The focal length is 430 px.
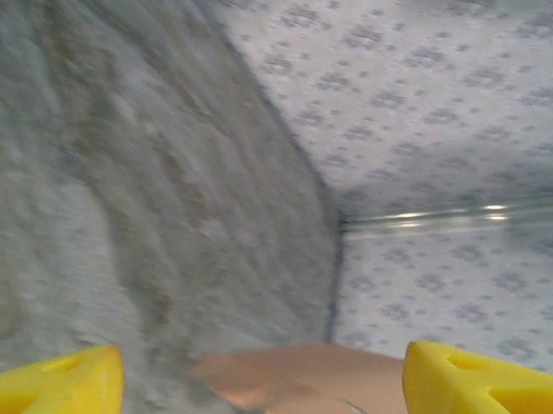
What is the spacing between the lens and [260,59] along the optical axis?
0.616 metres

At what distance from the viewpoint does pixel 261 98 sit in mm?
644

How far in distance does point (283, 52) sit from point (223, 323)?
37.4cm

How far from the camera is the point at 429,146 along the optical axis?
0.720 meters

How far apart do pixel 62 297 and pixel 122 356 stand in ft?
0.272

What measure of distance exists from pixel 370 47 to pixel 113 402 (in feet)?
1.883

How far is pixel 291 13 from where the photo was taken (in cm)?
54.9

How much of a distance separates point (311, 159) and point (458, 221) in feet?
1.034

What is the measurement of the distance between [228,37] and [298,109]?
0.165 m

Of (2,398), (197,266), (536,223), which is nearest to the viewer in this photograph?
(2,398)

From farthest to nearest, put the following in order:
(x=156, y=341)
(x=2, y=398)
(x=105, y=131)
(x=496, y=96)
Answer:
(x=496, y=96) → (x=156, y=341) → (x=105, y=131) → (x=2, y=398)

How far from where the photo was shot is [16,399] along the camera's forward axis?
68 millimetres

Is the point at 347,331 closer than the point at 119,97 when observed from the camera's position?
No

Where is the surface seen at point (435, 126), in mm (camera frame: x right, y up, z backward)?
(249, 125, -681)

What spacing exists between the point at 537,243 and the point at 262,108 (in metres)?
0.536

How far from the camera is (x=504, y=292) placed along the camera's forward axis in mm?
748

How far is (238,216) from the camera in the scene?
55.5 cm

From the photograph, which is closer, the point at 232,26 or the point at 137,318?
the point at 137,318

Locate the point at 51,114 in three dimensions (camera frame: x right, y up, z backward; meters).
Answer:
(-0.181, 0.074, -0.335)

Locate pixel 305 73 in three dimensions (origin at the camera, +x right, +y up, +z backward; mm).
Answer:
(42, 195, -627)

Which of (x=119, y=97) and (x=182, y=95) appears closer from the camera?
(x=119, y=97)

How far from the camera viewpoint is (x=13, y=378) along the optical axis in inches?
2.83

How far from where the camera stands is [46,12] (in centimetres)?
33.9
